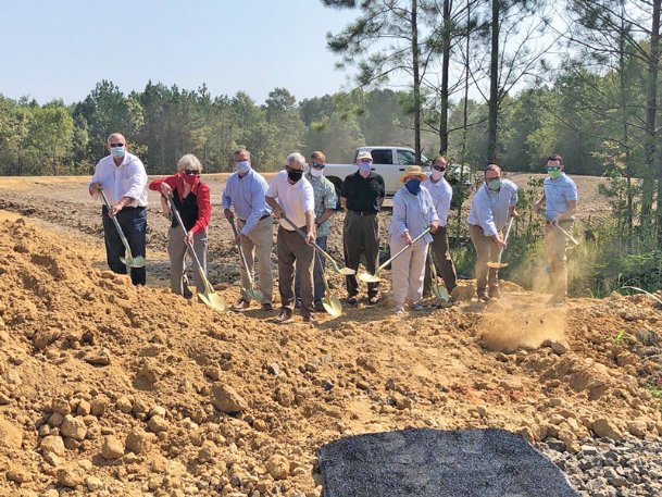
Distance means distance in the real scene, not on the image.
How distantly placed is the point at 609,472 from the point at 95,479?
9.56ft

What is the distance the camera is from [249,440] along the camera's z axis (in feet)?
13.2

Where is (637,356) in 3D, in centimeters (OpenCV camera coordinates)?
(272, 95, 582)

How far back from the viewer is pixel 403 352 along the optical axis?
5.69m

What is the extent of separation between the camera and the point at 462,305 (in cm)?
759

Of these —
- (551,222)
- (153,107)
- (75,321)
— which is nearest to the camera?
(75,321)

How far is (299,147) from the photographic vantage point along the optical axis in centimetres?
5881

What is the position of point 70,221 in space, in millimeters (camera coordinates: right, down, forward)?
(-6058, -631, 15250)

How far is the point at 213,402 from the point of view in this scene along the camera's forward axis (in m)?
4.21

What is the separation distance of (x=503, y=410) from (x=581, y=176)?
2367cm

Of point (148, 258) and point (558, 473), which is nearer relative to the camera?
point (558, 473)

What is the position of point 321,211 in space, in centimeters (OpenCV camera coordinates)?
(-11, -41, 732)

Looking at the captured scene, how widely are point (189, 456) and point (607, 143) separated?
28.7 feet

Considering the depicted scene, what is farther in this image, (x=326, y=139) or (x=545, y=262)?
(x=326, y=139)

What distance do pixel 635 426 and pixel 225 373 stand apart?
2814mm

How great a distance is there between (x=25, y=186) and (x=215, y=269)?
18666mm

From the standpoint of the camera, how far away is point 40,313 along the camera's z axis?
437 cm

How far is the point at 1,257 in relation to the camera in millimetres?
4734

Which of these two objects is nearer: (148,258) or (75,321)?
(75,321)

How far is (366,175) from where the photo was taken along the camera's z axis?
7.57m

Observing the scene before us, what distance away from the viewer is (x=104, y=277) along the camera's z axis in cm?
515

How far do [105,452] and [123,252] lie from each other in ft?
10.9

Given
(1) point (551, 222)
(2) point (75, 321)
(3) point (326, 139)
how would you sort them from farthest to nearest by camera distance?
(3) point (326, 139), (1) point (551, 222), (2) point (75, 321)
